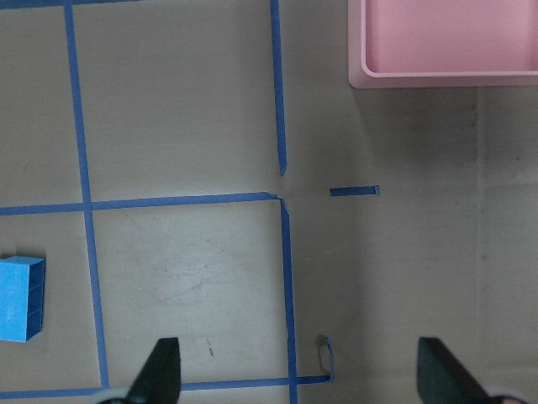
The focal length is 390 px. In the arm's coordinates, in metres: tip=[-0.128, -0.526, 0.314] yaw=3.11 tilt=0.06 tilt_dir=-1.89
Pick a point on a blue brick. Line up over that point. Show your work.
Blue brick: pixel (21, 299)
Spot straight below the gripper: (278, 236)
Gap right in the image ≈ -0.303 m
Gap up in the image ≈ -0.064 m
Image right, in the arm's axes = (cos(yaw), sin(yaw)) = (cos(3.11), sin(3.11)) = (-1.000, 0.032)
Image up, in the arm's axes = (-sin(yaw), cos(yaw)) = (-0.032, -1.000)
Move = gap right · image right + gap up · image up = -0.303 · (-1.000, 0.032) + (-0.064) · (-0.032, -1.000) = (0.305, 0.054) m
Target = tip + move = (-0.128, -0.526) + (0.305, 0.054) = (0.177, -0.472) m
Length of the move = √(0.305² + 0.054²) = 0.310 m
Lined up before the move (within 0.02 m)? 0.310 ≥ 0.02, so no
